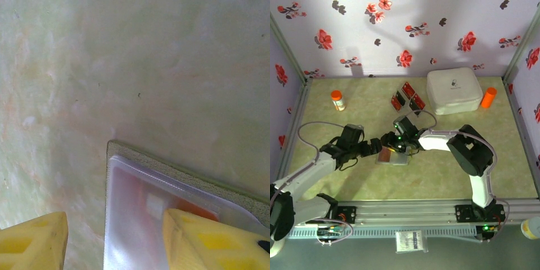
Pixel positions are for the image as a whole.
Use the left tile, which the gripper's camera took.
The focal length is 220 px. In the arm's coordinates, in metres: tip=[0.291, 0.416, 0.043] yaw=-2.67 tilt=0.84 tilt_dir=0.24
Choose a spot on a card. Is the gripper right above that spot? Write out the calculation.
Card: pixel (139, 216)
Going straight down, the gripper lands at: (150, 199)
Offset right in the image ≈ -0.008 m
Offset up in the image ≈ -0.014 m
Image right, in the arm's axes = (cos(yaw), sin(yaw)) = (cos(-2.67), sin(-2.67)) = (-0.891, -0.454)
Image up, in the arm's axes = (-sin(yaw), cos(yaw)) = (0.454, -0.891)
Move = offset right × image right + offset up × image up = -0.008 × (-0.891, -0.454) + (-0.014) × (0.454, -0.891) = (0.001, 0.016) m
Target = tip + move = (0.291, 0.416) + (0.001, 0.016) = (0.292, 0.432) m
Distance to move = √(0.001² + 0.016²) = 0.016 m
Lined up (within 0.02 m)? 0.016 < 0.02, so yes
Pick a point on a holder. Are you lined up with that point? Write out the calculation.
Holder: pixel (183, 169)
Going straight down, the gripper lands at: (150, 199)
Offset right in the image ≈ 0.014 m
Offset up in the image ≈ 0.020 m
Image right, in the arm's axes = (cos(yaw), sin(yaw)) = (cos(-2.67), sin(-2.67)) = (-0.891, -0.454)
Image up, in the arm's axes = (-sin(yaw), cos(yaw)) = (0.454, -0.891)
Move = offset right × image right + offset up × image up = 0.014 × (-0.891, -0.454) + 0.020 × (0.454, -0.891) = (-0.003, -0.024) m
Target = tip + move = (0.291, 0.416) + (-0.003, -0.024) = (0.288, 0.392) m
Distance to move = √((-0.003)² + (-0.024)²) = 0.024 m
Lined up (within 0.02 m)? 0.024 ≥ 0.02, so no
